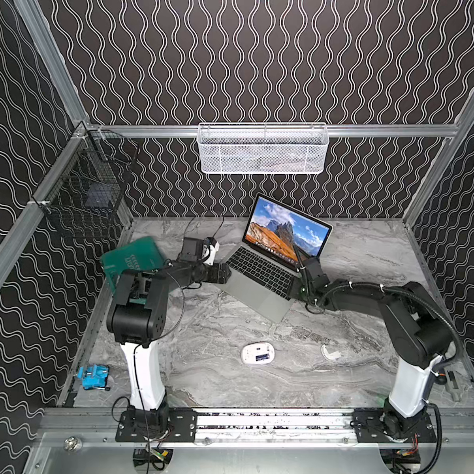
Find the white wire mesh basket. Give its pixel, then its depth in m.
(252, 148), 1.042 m
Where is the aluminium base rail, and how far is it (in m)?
(207, 427), 0.768 m
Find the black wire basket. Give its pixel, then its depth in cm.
(89, 186), 99.0 cm
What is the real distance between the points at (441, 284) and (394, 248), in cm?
20.1
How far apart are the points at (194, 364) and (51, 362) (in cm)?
39.0
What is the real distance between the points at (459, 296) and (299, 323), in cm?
52.5
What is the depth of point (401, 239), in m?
1.164
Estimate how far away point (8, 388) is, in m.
0.662
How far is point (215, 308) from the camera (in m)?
0.975
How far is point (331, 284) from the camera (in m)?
0.747
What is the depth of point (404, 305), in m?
0.568
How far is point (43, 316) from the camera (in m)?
0.770
